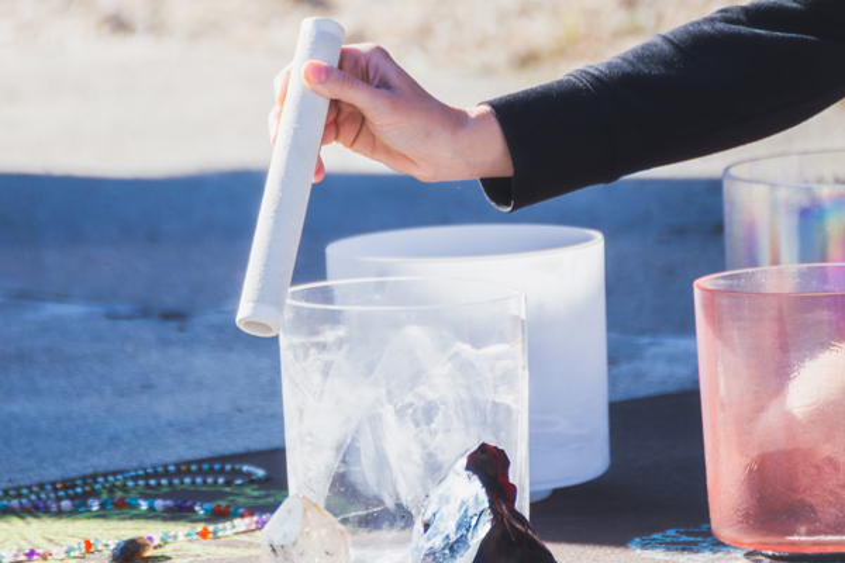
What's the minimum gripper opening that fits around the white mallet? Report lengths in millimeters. 29 mm wide.
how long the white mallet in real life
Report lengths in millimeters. Roughly 219 mm at its longest.
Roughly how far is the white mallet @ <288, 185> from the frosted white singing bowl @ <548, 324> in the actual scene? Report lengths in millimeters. About 352 mm apart.
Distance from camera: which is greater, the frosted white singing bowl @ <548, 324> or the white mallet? The frosted white singing bowl is the more distant one.
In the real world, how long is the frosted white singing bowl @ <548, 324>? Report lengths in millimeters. Roughly 252 mm.
